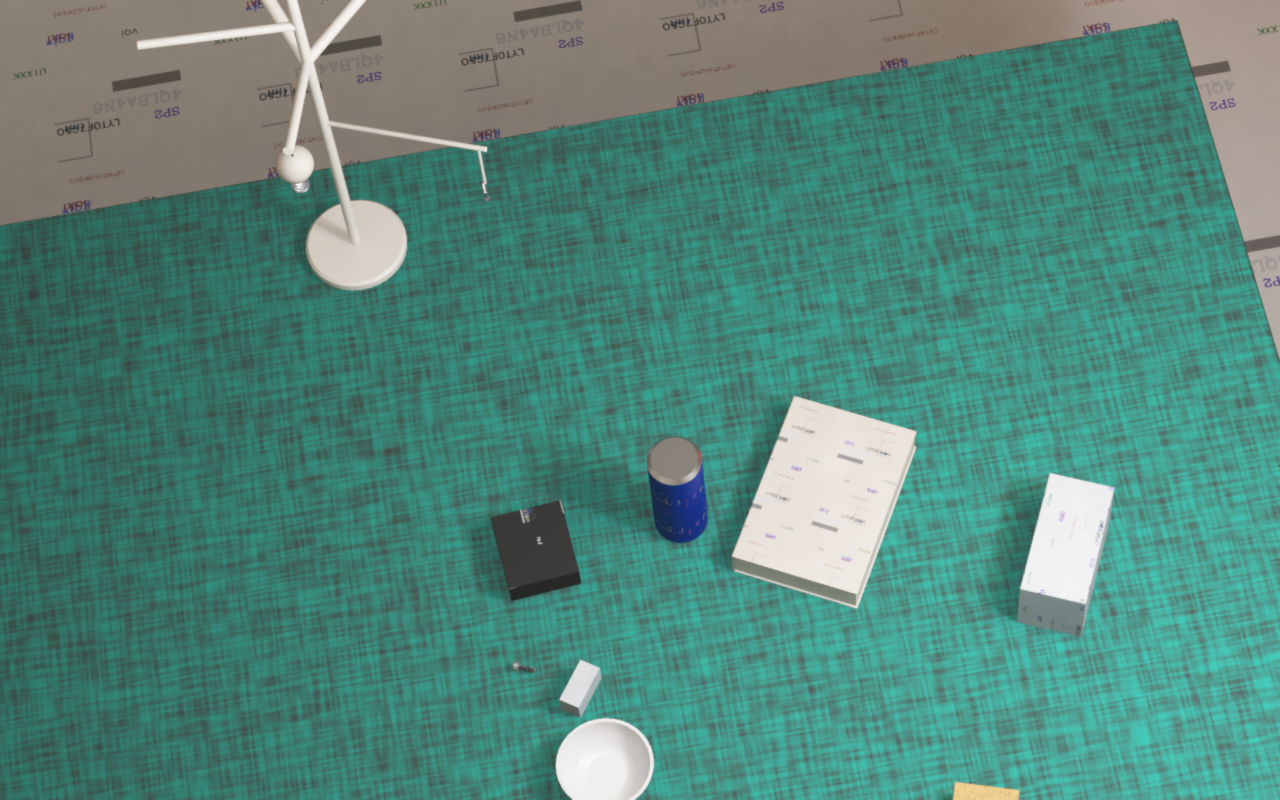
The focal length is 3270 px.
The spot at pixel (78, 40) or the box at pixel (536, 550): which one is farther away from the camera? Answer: The spot at pixel (78, 40).
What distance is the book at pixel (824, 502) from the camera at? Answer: 3.19 m.
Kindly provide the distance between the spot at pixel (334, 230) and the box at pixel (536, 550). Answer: 0.44 m.
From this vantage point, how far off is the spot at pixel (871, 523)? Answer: 3.18 m.
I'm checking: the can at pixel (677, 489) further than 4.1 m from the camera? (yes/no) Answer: No.
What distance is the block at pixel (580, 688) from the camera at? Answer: 3.12 m.
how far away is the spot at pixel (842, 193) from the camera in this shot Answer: 3.40 m.
